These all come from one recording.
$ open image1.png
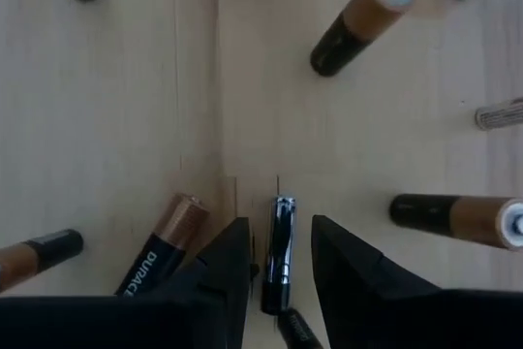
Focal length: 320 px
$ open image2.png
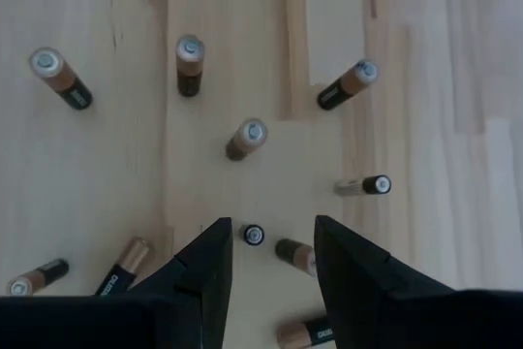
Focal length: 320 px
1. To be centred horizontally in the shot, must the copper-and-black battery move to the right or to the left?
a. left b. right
b. right
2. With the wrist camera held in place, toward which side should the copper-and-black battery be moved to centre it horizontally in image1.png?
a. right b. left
a. right
